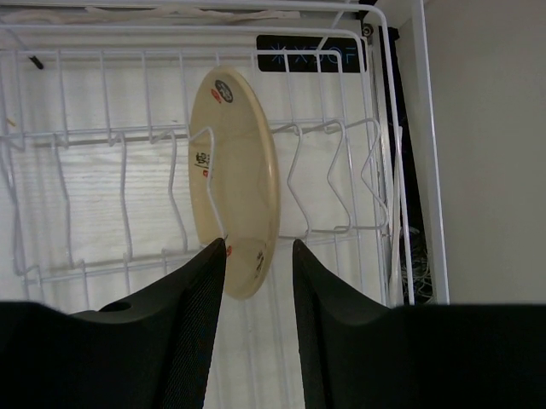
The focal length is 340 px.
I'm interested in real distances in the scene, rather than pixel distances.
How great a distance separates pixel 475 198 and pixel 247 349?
0.25 meters

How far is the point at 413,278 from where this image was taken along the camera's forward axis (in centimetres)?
34.8

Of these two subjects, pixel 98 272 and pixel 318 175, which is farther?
pixel 318 175

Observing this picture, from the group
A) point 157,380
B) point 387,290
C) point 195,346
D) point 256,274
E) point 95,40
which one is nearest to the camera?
point 157,380

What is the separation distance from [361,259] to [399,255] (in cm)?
4.4

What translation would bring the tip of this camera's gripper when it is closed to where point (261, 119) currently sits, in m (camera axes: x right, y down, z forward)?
(0.000, -0.061, 0.016)

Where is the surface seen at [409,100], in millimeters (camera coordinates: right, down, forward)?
(146, -116, 354)

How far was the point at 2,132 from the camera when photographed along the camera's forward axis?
264 mm

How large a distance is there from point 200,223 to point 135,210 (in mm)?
59

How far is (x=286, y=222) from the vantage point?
0.32m

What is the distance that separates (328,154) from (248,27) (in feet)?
0.44

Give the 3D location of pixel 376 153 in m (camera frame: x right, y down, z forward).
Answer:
(0.104, -0.056, 0.337)

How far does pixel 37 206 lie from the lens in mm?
271

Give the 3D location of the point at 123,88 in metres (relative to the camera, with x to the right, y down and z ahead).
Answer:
(-0.128, -0.104, 0.283)

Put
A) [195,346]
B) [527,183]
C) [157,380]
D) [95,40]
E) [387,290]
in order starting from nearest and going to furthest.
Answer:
[157,380], [195,346], [527,183], [95,40], [387,290]

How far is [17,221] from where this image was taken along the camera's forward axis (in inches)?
10.53

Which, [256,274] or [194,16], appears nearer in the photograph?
[256,274]

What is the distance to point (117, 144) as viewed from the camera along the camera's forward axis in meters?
0.28

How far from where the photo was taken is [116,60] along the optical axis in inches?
11.08

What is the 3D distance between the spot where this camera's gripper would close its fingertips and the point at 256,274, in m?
0.04

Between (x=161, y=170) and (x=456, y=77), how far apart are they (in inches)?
10.92

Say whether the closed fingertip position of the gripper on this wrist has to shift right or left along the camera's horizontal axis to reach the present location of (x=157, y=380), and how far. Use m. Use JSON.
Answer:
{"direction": "left", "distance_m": 0.017}

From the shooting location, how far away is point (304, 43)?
0.31 m

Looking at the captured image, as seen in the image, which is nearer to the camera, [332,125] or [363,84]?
[363,84]

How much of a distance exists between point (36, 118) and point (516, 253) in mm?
405

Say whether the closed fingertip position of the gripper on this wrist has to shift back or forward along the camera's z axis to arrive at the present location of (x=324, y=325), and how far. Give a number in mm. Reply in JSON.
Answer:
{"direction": "back", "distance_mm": 93}

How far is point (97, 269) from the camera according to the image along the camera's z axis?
28.2 centimetres
